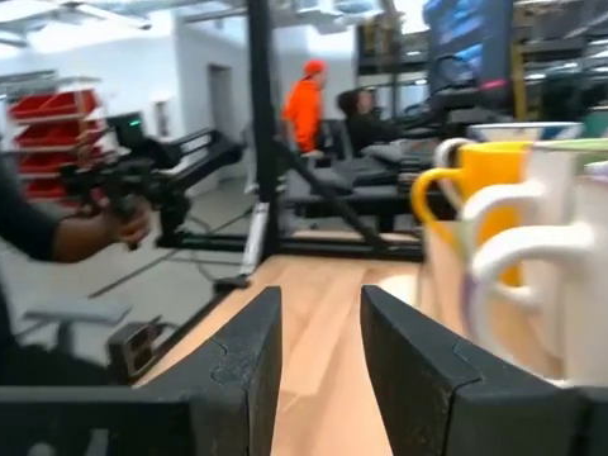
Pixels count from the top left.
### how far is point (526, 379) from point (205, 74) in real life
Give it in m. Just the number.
5.829

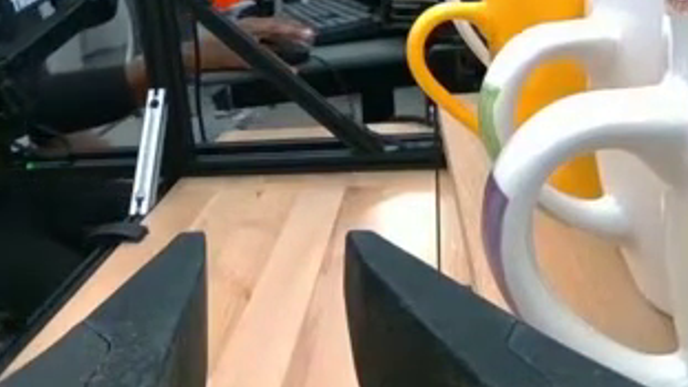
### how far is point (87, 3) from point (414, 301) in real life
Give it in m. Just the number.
1.002

